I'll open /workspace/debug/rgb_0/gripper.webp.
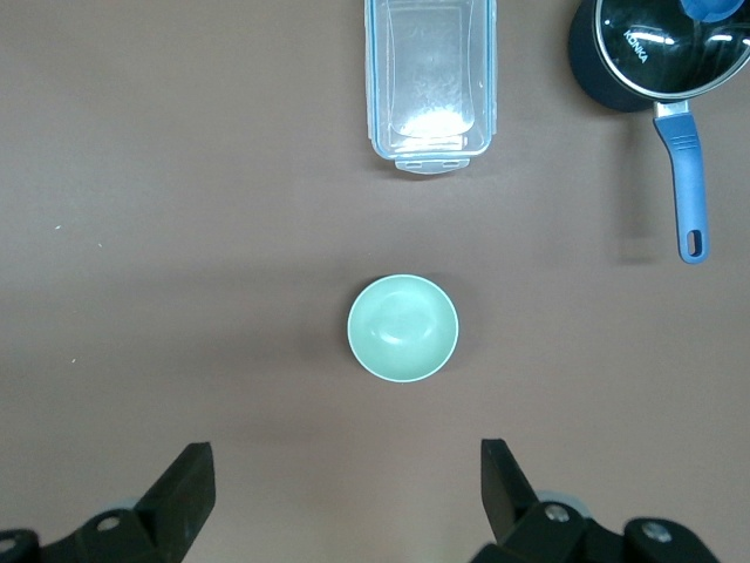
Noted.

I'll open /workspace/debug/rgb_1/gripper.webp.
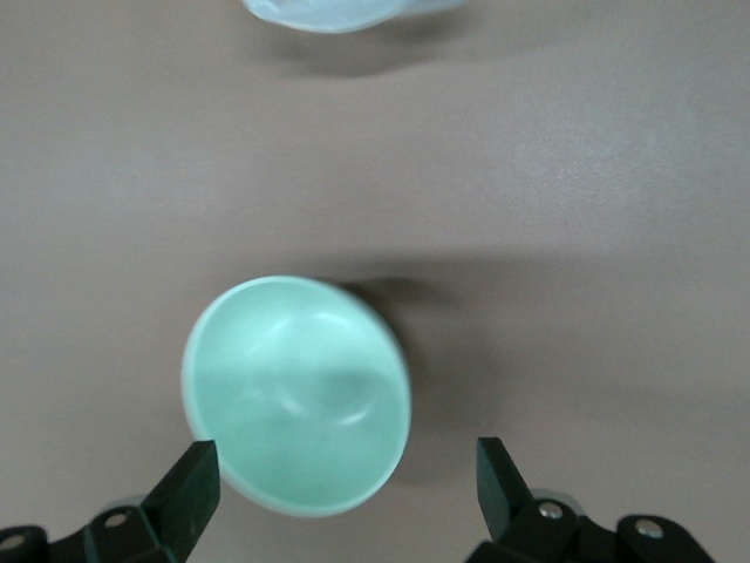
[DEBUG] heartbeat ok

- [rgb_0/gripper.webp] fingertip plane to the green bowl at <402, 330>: 430 millimeters
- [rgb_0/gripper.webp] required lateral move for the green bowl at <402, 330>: right
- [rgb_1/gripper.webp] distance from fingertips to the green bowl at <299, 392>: 139 millimeters
